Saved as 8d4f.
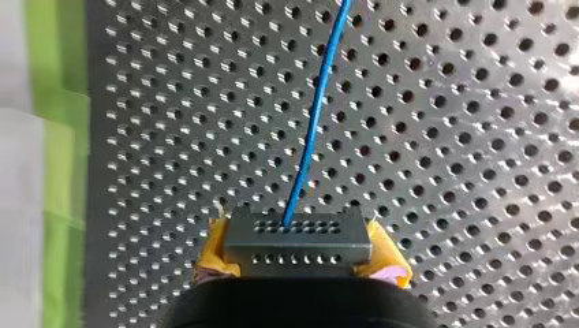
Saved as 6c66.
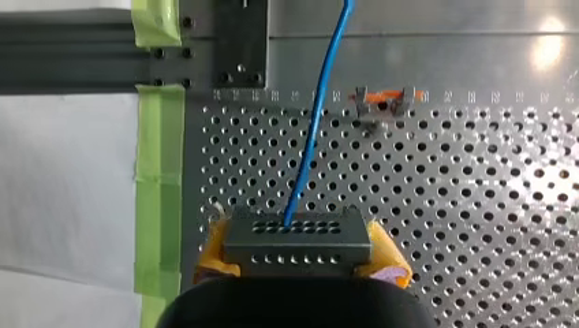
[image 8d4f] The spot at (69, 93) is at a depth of 319 millimeters.
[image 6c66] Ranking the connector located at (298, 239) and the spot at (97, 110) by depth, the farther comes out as the spot at (97, 110).
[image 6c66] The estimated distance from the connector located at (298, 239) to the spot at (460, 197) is 302 millimeters.
